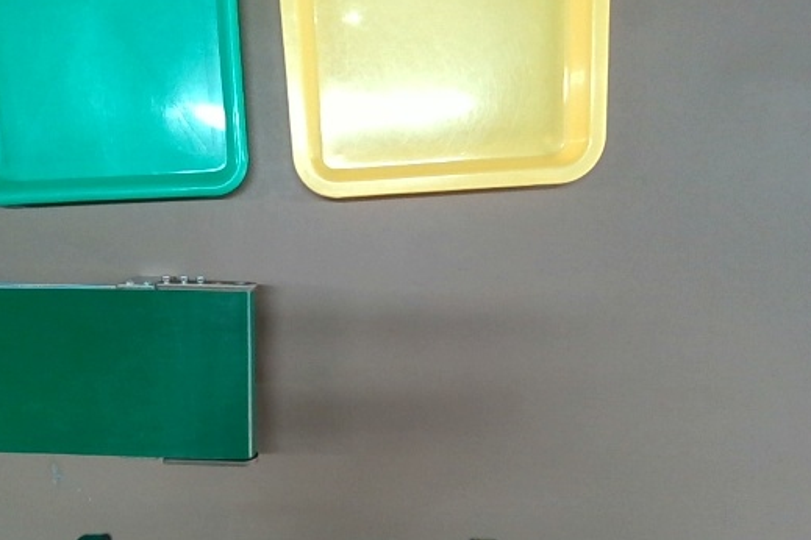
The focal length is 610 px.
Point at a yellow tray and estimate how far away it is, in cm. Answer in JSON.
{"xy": [446, 72], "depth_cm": 52.1}
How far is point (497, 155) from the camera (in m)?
0.537
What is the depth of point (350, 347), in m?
0.576
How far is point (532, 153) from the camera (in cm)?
53.5
